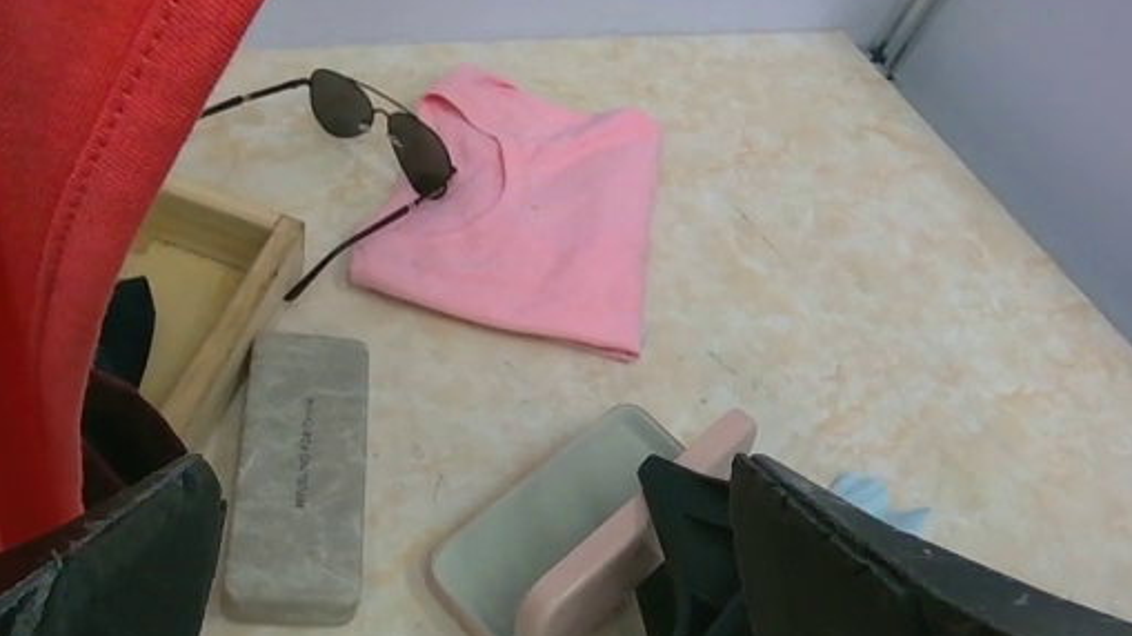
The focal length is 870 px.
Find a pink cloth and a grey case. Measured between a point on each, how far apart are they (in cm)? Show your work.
Pink cloth: pixel (532, 247), depth ~ 59.4 cm
Grey case: pixel (299, 488), depth ~ 44.0 cm
Offset across the image ~ 19.2 cm
Depth offset = 59.4 - 44.0 = 15.4 cm
Straight-line distance = sqrt(offset across the image**2 + depth offset**2) = sqrt(19.2**2 + 15.4**2) = 24.6 cm
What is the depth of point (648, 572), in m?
0.438
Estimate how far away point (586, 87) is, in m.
0.756
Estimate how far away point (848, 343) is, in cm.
63.1
